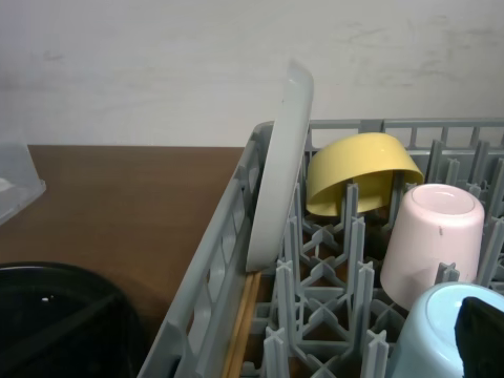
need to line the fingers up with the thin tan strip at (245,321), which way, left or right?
left

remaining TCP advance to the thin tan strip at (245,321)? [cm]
14

